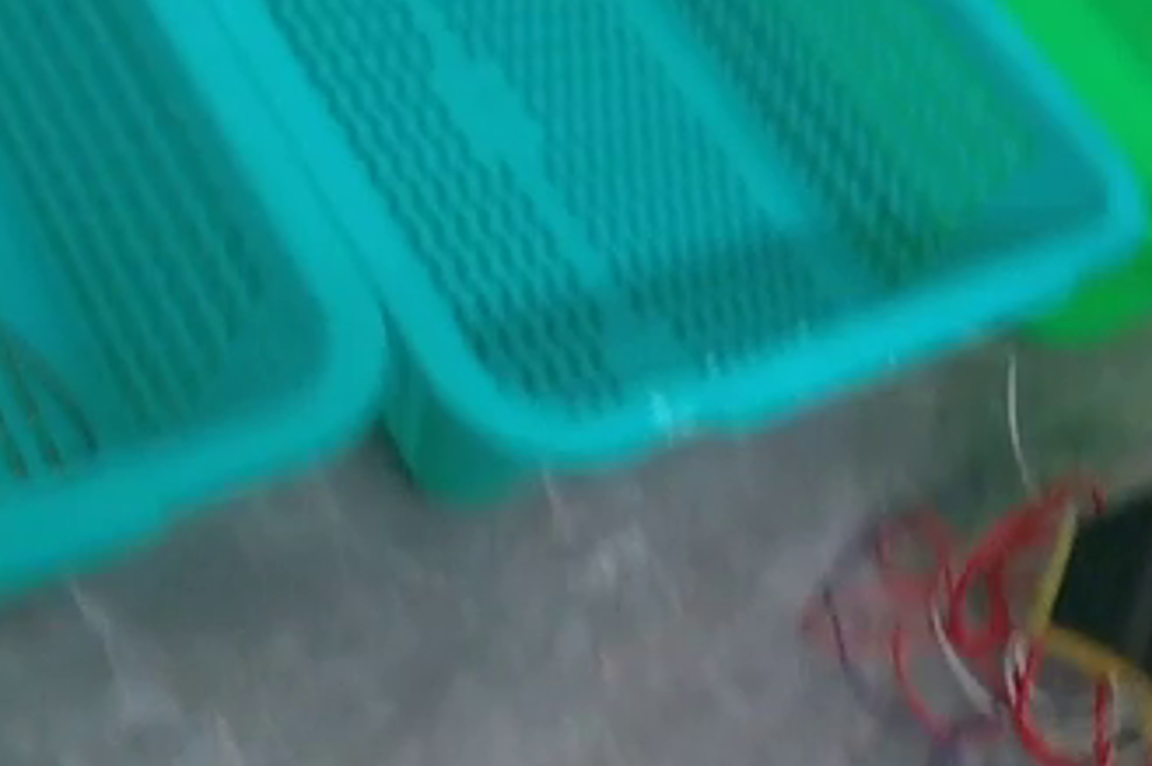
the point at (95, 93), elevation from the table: 0.067 meters
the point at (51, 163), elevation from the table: 0.035 meters
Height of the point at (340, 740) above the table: 0.000 meters
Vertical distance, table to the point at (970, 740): 0.000 meters
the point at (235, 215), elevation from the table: 0.094 meters
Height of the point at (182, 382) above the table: 0.044 meters
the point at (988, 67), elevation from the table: 0.099 meters
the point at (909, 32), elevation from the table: 0.085 meters
